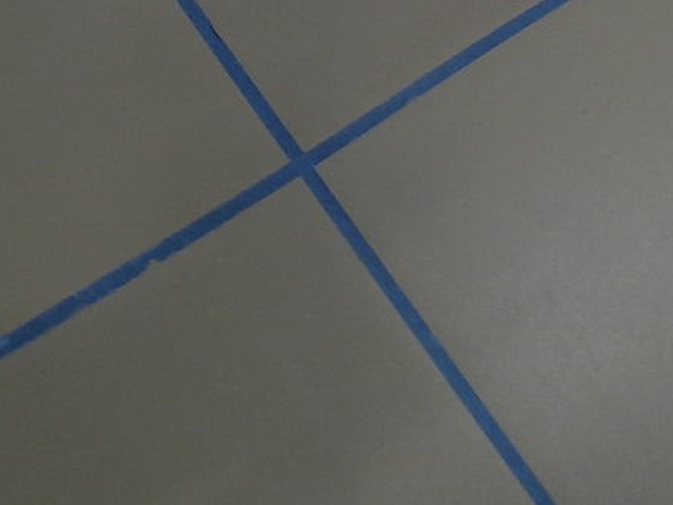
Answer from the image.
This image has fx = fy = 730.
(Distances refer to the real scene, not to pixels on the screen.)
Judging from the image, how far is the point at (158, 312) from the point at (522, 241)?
22.0 cm
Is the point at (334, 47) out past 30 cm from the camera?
Yep
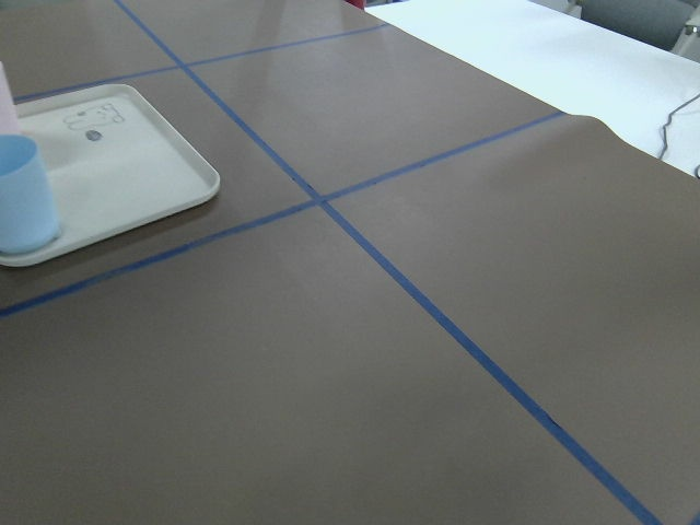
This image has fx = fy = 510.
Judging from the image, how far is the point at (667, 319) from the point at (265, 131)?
48.9 cm
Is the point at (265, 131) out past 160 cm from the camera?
Nope
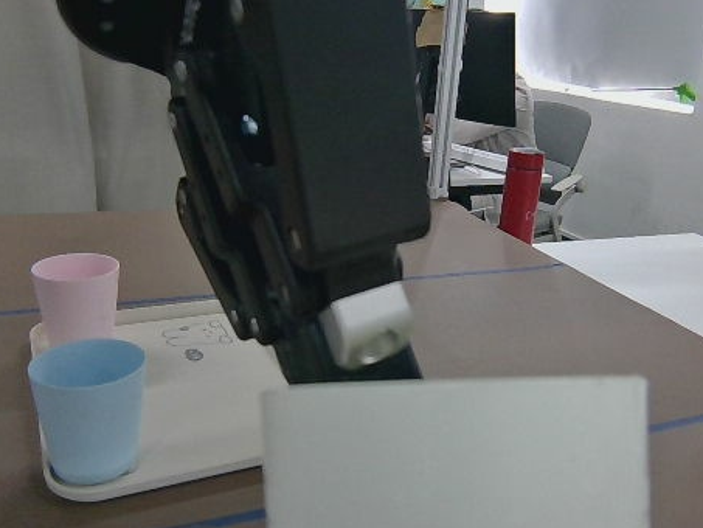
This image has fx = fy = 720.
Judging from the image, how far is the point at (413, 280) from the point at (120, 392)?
51.9 cm
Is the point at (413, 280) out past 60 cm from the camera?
Yep
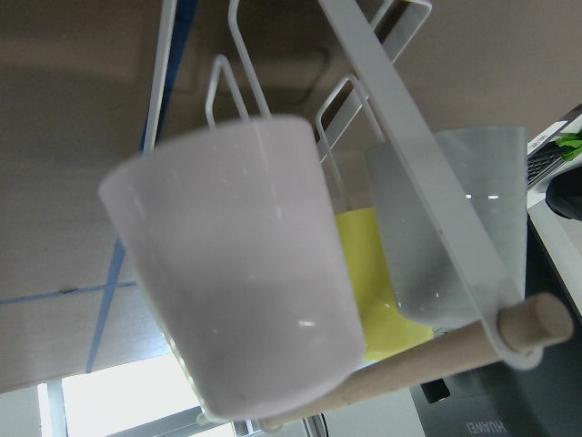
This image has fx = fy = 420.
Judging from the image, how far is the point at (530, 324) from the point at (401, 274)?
8.2 cm
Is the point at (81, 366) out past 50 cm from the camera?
Yep
